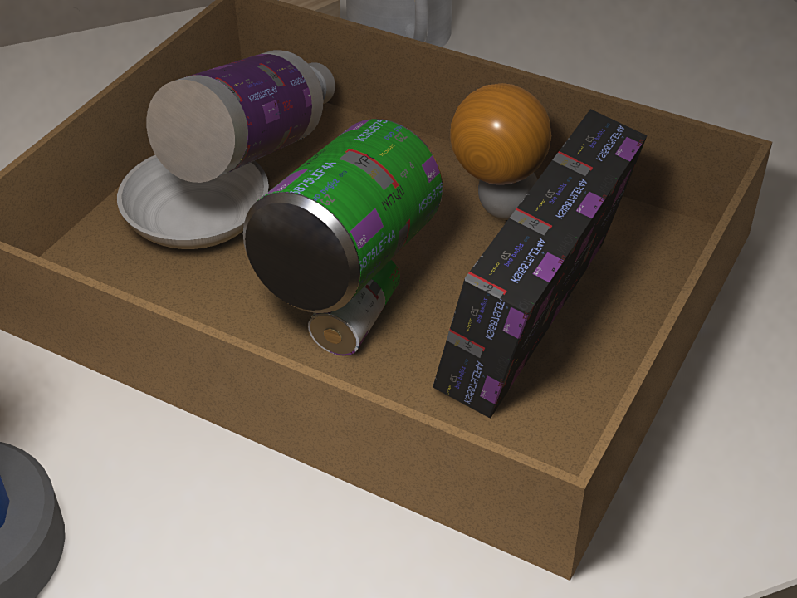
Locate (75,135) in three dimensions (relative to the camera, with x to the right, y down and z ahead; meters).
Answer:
(-0.206, -0.104, 0.776)

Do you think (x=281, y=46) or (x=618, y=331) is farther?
(x=281, y=46)

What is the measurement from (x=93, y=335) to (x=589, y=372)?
0.28 m

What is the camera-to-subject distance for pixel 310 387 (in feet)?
2.02

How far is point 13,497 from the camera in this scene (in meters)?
0.61

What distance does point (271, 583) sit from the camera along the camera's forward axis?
2.001 ft

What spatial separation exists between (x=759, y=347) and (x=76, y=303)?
0.40 m

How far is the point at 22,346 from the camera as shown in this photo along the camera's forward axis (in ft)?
2.40

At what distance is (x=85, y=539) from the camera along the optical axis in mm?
630

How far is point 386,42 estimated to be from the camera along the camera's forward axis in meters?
0.84

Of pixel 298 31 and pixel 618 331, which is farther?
pixel 298 31

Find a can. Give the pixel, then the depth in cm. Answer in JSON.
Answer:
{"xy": [343, 215], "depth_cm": 64.2}

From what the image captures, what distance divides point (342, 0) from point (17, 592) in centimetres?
59.7

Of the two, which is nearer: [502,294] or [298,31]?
[502,294]

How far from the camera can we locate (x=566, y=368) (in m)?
0.71

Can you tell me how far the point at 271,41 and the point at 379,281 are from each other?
26.1cm

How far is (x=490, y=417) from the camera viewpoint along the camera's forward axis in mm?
682

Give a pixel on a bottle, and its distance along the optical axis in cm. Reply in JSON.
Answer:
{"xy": [236, 113], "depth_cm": 71.6}

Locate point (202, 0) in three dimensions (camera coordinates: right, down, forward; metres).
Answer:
(-0.211, -0.321, 1.309)
